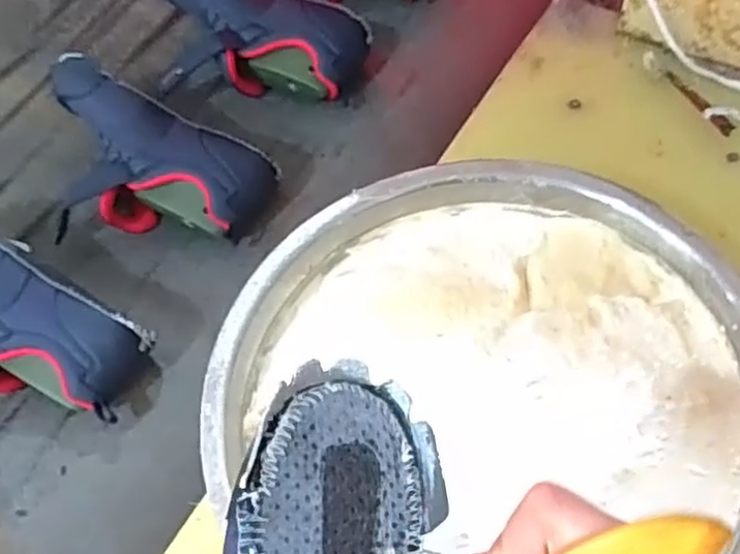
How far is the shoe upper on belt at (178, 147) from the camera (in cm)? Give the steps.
Edges: (69, 190), (277, 190)
Physical size: about 18.3 cm
Size in the image = 277 - 69 = 208 px
Focal length: about 720 px
Depth = focal length * physical size / size in the image = 720 * 18.3 / 208 = 63.3 cm
